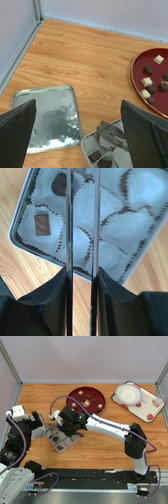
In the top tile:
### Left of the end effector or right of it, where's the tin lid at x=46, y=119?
left

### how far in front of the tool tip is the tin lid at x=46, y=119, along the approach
12.1 cm

